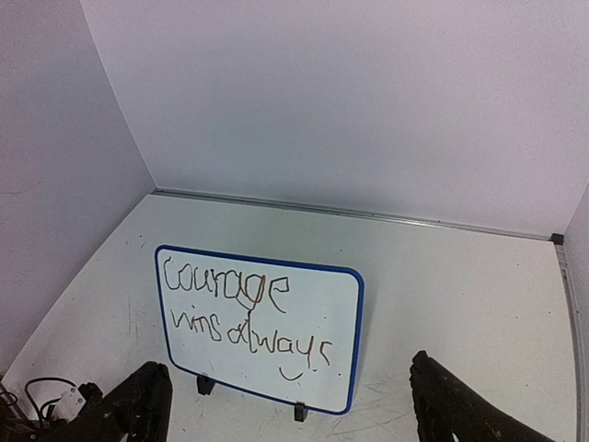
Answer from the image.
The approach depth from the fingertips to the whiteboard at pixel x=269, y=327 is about 0.225 metres.
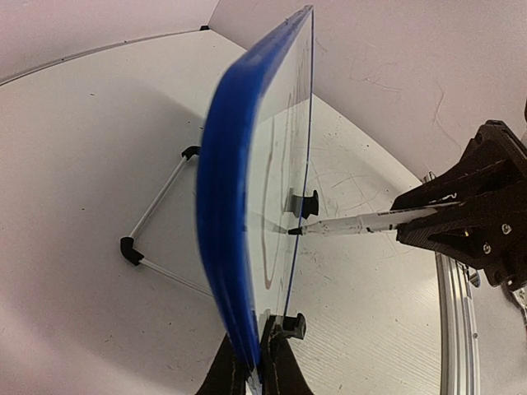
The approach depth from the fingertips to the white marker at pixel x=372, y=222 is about 0.046 metres.
